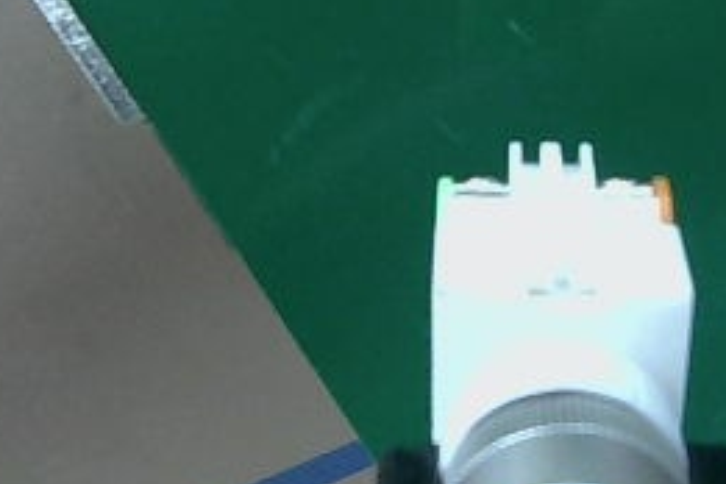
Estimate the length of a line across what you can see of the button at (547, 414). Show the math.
Physical span ≈ 2.9 cm
Opposite edges: (432, 416), (682, 412)
Span in pixels = sqrt((682 - 432)^2 + (416 - 412)^2) = 250 px
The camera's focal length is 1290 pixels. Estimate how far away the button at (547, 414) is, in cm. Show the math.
Distance = focal length * physical span / span in pixels = 1290 * 2.9 / 250 = 15.0 cm
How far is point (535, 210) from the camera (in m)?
0.164
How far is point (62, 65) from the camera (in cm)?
31.2
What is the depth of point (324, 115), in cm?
23.5
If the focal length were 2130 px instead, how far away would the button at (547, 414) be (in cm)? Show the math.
Distance = focal length * physical span / span in pixels = 2130 * 2.9 / 250 = 24.7 cm
